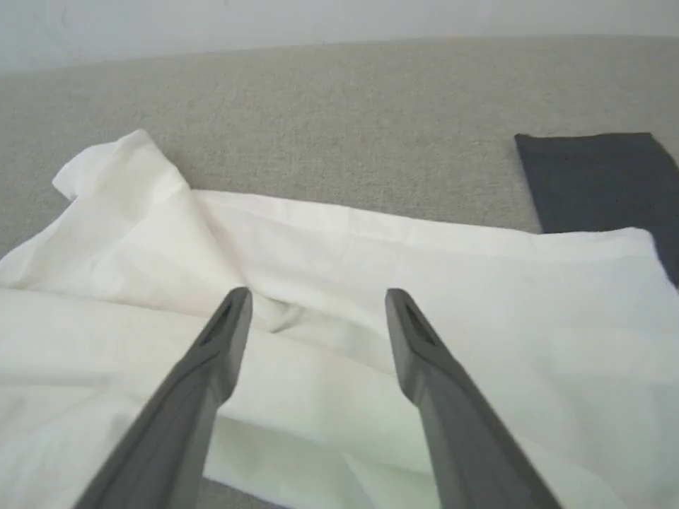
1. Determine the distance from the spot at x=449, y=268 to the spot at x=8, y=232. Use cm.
About 28.7 centimetres.
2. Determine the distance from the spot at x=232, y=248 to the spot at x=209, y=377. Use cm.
About 13.1 centimetres.
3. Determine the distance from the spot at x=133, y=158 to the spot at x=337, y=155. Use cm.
About 13.5 centimetres.
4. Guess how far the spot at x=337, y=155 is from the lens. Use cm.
About 24.7 centimetres.
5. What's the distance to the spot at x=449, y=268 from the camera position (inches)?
About 7.8 inches.
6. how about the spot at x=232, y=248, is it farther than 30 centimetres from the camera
Nope.
